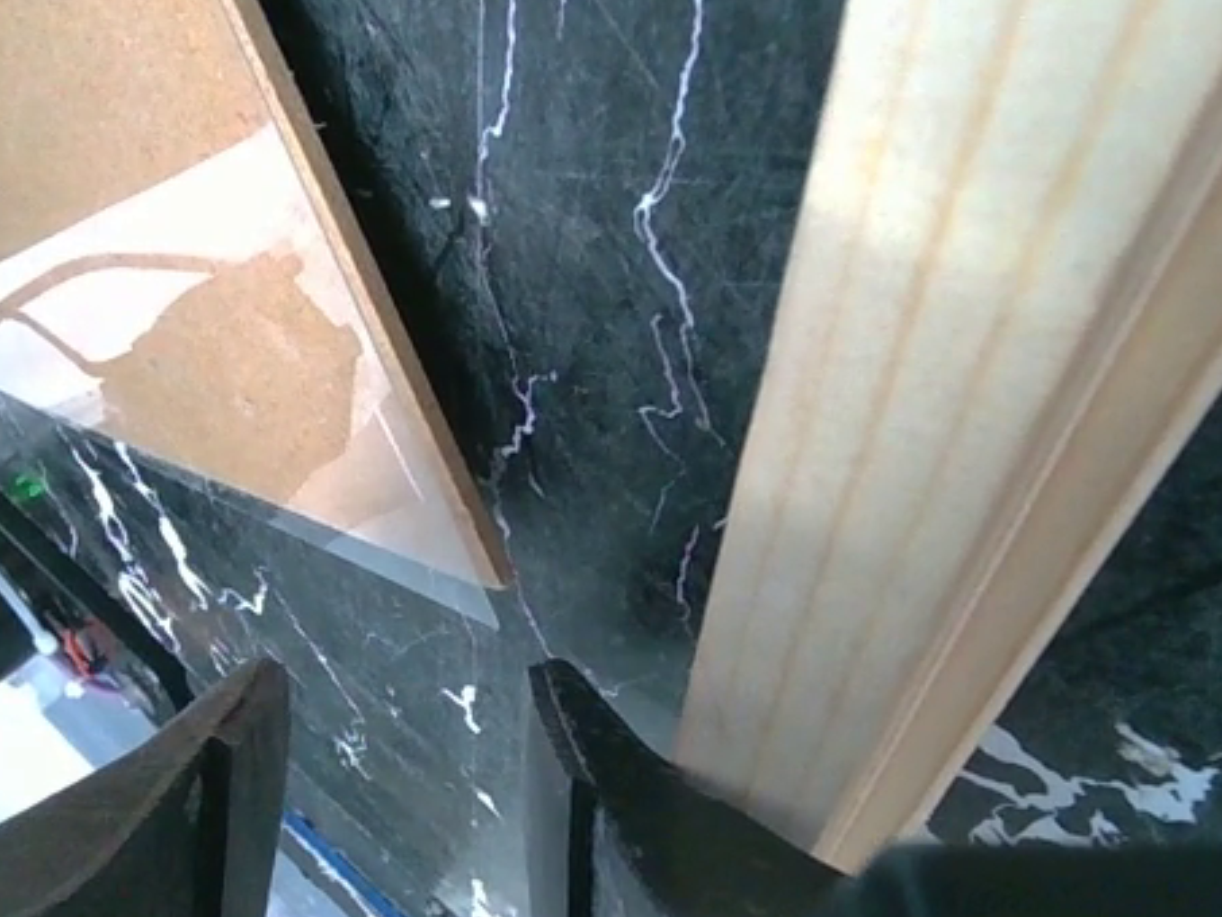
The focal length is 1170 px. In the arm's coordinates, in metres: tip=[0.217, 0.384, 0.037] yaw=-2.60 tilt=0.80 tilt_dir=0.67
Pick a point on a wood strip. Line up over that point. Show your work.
Wood strip: pixel (1142, 57)
Where the gripper would land: (503, 588)
Offset right in the picture ≈ 0.045 m
Offset up in the picture ≈ 0.107 m
Picture right, in the arm's axes = (cos(yaw), sin(yaw)) = (cos(-2.60), sin(-2.60)) = (-0.857, -0.516)
Picture up, in the arm's axes = (-sin(yaw), cos(yaw)) = (0.516, -0.857)
Move = offset right × picture right + offset up × picture up = 0.045 × (-0.857, -0.516) + 0.107 × (0.516, -0.857) = (0.017, -0.115) m
New position = tip + move = (0.217, 0.384) + (0.017, -0.115) = (0.234, 0.269) m
Distance to move = √(0.017² + (-0.115)²) = 0.116 m
Already lined up (within 0.02 m)? 0.116 ≥ 0.02, so no
